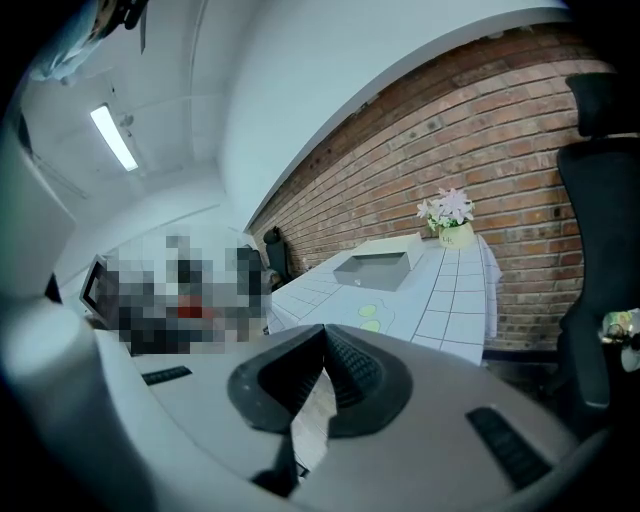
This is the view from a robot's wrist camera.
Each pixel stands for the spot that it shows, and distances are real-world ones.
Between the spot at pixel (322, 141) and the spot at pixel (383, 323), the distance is 983 millimetres.
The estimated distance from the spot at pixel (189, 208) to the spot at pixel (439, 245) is 3647 millimetres.
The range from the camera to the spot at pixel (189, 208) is 2328 millimetres.
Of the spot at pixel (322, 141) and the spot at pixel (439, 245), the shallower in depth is the spot at pixel (439, 245).
